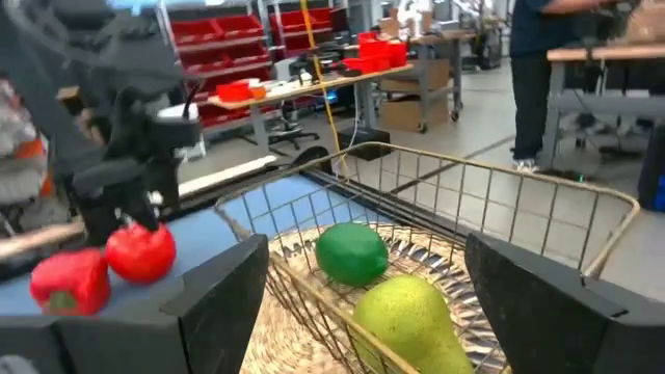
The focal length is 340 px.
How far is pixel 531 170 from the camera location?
8.183 ft

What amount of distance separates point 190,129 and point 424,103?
324.4 cm

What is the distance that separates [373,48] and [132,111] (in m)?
2.751

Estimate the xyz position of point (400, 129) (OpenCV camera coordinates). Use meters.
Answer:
(0.721, -0.635, 3.639)

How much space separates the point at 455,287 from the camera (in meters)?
0.344

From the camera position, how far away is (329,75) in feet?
9.144

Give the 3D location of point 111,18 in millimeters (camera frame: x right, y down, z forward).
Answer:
(-228, -175, 343)

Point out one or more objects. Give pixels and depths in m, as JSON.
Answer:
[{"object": "pear", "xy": [409, 311], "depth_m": 0.236}]

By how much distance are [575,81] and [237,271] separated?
2998 mm

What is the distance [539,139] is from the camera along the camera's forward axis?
2665 mm

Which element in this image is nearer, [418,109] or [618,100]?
[618,100]

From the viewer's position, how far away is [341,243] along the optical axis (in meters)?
0.355

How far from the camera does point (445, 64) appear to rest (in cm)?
346.9

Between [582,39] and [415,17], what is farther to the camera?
[415,17]

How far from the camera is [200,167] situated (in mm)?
3246

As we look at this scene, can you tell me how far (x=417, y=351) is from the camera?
0.744 ft

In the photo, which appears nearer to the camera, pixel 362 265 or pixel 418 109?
pixel 362 265

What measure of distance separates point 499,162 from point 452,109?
1280 millimetres
